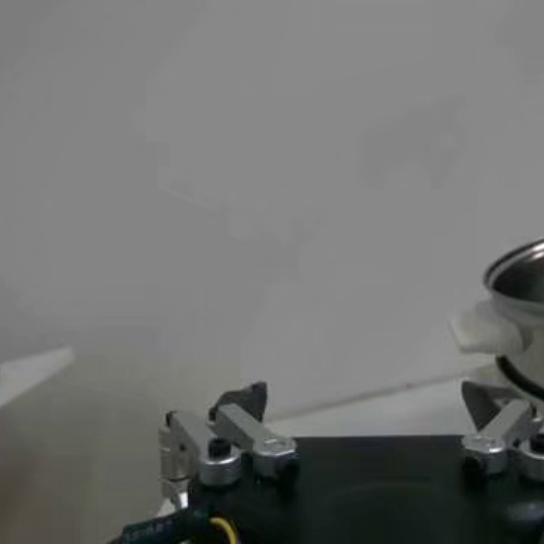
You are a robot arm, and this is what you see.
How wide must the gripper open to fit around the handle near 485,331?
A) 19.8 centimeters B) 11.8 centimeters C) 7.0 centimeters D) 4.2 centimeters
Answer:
D
